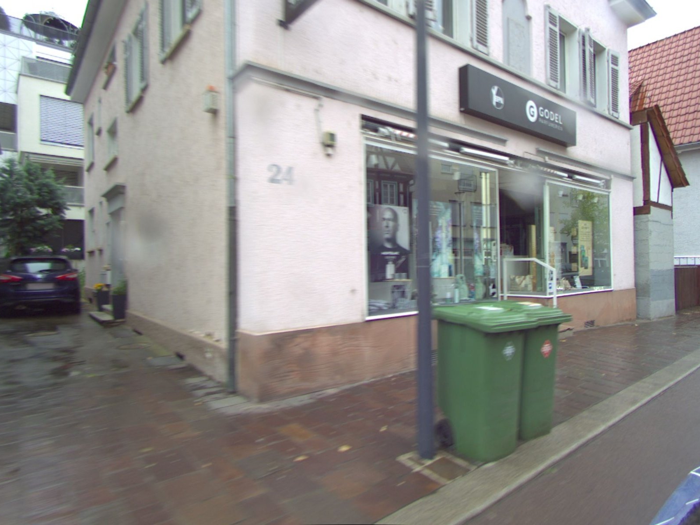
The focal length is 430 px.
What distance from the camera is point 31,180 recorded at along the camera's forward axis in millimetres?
19312

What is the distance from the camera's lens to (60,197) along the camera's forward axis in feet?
72.3

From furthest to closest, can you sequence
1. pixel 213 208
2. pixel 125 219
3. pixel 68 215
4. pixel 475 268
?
1. pixel 68 215
2. pixel 125 219
3. pixel 475 268
4. pixel 213 208

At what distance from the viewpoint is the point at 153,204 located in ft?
25.7

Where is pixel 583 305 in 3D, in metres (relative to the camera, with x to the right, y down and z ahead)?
(4.77, 0.83, 8.81)

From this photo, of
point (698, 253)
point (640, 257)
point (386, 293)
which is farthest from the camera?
point (698, 253)

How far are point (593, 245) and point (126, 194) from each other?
1062 cm

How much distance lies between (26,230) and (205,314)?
18.8 metres

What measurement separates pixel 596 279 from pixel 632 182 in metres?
2.68

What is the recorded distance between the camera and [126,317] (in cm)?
949

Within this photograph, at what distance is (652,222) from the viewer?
10847mm

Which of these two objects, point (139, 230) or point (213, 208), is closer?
point (213, 208)

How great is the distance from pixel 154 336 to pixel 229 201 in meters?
3.97

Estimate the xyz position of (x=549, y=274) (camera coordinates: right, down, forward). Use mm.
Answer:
(3698, 223, 8012)

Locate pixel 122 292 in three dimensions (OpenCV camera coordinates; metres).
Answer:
(-5.02, 0.65, 9.66)

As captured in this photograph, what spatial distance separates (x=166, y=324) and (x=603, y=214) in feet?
31.3

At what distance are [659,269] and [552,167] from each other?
5.36 m

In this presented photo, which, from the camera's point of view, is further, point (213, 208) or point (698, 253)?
point (698, 253)

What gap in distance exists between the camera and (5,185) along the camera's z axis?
18.4m

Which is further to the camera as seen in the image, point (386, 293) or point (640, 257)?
point (640, 257)

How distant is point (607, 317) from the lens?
31.4ft

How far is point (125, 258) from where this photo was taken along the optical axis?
981 cm

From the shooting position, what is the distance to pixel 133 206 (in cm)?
905
